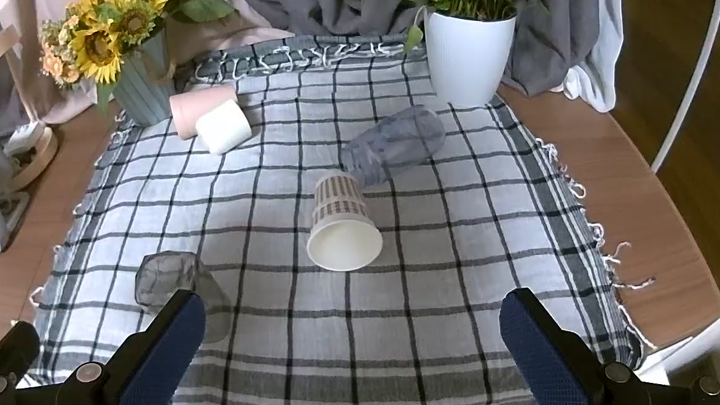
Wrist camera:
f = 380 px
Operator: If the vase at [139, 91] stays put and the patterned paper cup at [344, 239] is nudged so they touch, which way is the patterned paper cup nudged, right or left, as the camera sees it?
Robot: Left
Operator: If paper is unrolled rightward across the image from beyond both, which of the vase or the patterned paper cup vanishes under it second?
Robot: The patterned paper cup
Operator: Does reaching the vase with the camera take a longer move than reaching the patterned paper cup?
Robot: Yes
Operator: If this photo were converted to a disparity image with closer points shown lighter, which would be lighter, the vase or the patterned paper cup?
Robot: The patterned paper cup
